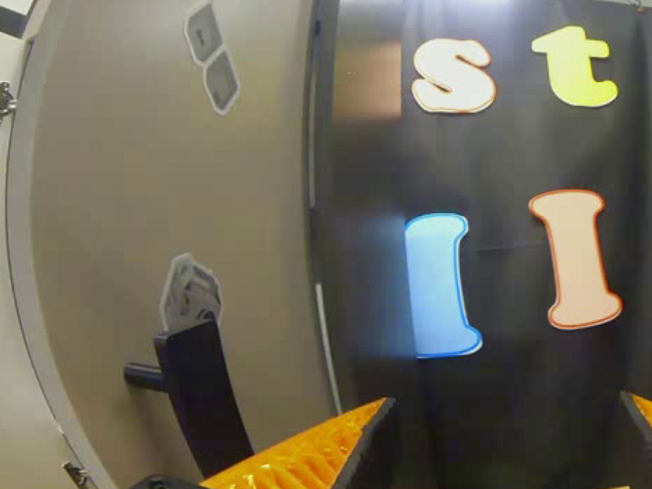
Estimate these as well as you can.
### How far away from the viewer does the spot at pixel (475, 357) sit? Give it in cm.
About 76.7cm.

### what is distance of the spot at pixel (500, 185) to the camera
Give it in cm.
About 81.2cm.

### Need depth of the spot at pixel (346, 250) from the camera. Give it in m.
About 0.360m.

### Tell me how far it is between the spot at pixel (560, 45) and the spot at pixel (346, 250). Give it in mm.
About 935mm.

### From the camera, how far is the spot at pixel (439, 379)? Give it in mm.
About 774mm.

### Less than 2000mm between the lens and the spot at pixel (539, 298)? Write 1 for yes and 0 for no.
1

